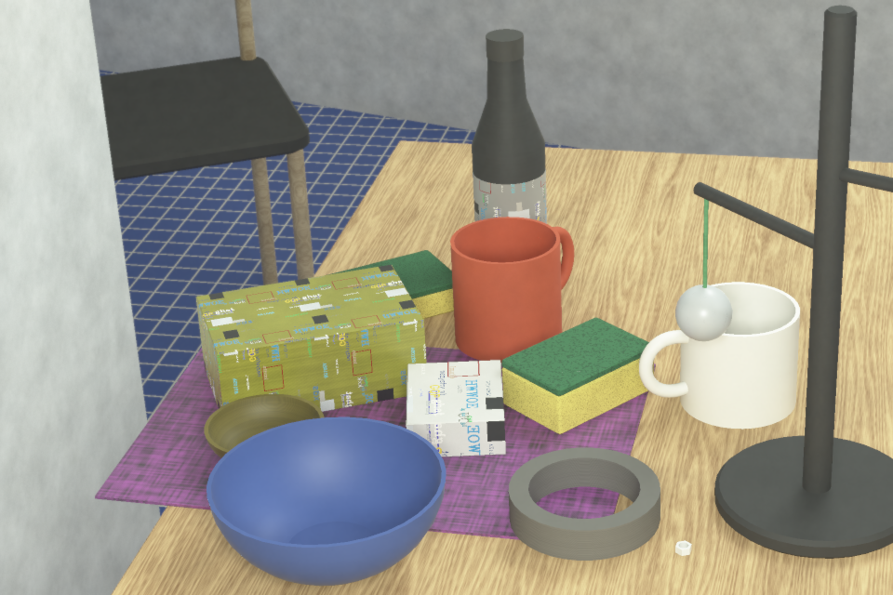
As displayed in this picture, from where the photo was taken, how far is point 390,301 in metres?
1.457

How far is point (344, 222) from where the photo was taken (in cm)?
383.7

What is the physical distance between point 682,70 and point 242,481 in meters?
2.772

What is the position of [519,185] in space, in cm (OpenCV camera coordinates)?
(5.9, -9.1, 152.9)

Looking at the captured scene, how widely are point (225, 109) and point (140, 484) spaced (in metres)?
1.863

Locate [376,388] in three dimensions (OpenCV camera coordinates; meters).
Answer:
(-0.054, 0.069, 1.445)

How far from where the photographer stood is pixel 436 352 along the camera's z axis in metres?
1.516

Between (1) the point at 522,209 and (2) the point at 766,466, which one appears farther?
(1) the point at 522,209

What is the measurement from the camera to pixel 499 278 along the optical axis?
1461mm

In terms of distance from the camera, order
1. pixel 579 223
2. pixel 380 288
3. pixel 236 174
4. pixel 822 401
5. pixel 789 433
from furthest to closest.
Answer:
1. pixel 236 174
2. pixel 579 223
3. pixel 380 288
4. pixel 789 433
5. pixel 822 401

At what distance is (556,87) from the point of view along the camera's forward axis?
13.417 ft

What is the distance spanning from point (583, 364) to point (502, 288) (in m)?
0.100

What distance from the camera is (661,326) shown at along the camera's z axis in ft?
5.061

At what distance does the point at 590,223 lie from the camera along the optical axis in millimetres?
1725

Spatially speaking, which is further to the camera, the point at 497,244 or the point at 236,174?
the point at 236,174

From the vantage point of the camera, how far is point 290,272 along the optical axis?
3.643m

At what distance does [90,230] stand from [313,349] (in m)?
0.638
